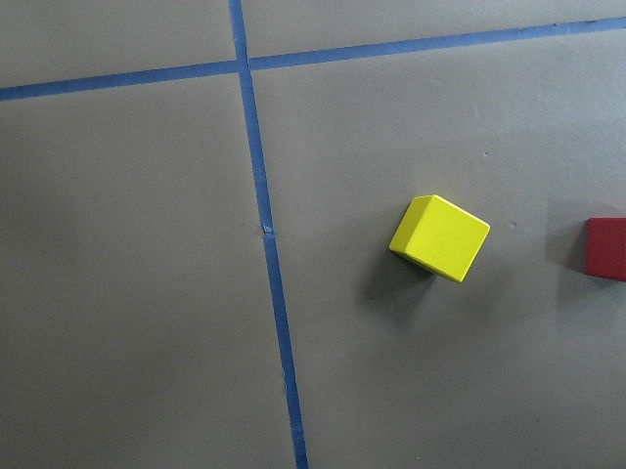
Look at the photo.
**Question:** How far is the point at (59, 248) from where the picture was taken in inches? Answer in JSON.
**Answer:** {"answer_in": 14.0}

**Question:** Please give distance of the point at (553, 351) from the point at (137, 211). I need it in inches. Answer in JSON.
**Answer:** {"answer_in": 14.4}

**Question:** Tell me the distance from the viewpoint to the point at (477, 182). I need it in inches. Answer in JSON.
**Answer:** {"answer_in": 15.0}

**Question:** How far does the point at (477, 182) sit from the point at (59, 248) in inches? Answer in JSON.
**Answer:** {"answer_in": 13.4}

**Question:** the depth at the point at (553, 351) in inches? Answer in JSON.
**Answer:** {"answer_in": 15.4}

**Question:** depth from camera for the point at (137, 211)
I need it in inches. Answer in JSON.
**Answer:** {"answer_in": 14.1}

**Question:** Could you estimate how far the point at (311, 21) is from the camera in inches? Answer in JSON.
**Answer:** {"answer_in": 14.4}

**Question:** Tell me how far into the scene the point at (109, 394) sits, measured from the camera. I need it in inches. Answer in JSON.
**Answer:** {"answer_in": 14.2}

